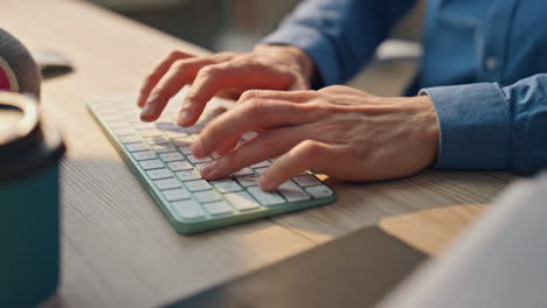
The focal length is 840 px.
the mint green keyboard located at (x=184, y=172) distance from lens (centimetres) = 65.4
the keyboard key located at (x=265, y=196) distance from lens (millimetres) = 628
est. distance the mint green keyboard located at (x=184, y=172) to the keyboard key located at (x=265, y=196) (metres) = 0.071
